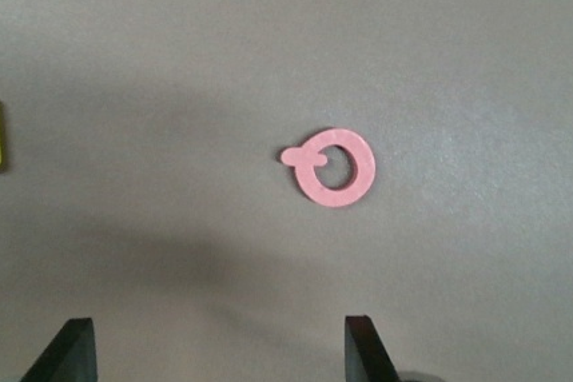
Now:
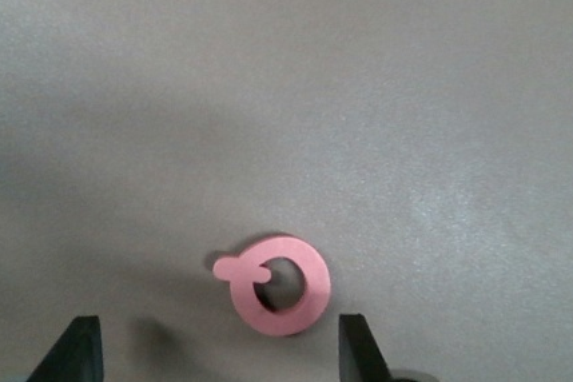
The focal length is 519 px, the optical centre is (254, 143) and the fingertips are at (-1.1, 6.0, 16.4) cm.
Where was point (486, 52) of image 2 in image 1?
out of view
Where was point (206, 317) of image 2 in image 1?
[276, 195]
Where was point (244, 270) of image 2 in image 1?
[305, 156]
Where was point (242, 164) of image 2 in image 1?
[297, 74]
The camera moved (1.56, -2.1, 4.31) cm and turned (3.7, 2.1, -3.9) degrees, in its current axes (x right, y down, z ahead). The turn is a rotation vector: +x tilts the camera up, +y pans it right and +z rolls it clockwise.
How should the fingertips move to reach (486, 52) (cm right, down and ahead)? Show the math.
Match in image 1: out of view, so can't triangulate
Depth ≈ 18.2 cm
Right of the camera = (x − centre x) × depth ÷ focal length = (486 − 254) × 18.2 ÷ 519 = 8.1 cm
Down from the camera = (y − centre y) × depth ÷ focal length = (52 − 143) × 18.2 ÷ 519 = -3.2 cm
From the fingertips = (right, down, depth) − fingertips = (8.1, -3.2, 18.2) − (-1.1, 6.0, 16.4) = (9.2, -9.2, 1.8) cm
Between the fingers? no
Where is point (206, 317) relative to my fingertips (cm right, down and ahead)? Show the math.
Match in image 1: (276, 195)
Lens distortion: small
With the camera's turn undone = (276, 195) rotated by (-3.7, -2.1, 3.9) degrees = (252, 230)
Disparity in y = 230 − 317 = -87 px
Pixels from centre = 230 − 143 = 87 px
Depth = (focal length × move down − pixels from centre × move ahead) ÷ disparity = (519 × (-2.1) − 87 × 4.31) ÷ (-87) = (-1089.9 − 374.97) ÷ (-87) = -1464.87 ÷ (-87) = 16.8 cm
Right of the camera = (x − centre x) × depth ÷ focal length = (206 − 254) × 16.8 ÷ 519 = -1.6 cm
Down from the camera = (y − centre y) × depth ÷ focal length = (317 − 143) × 16.8 ÷ 519 = 5.6 cm
From the fingertips = (right, down, depth) − fingertips = (-1.6, 5.6, 16.8) − (-1.1, 6.0, 16.4) = (-0.5, -0.4, 0.4) cm
Between the fingers? yes
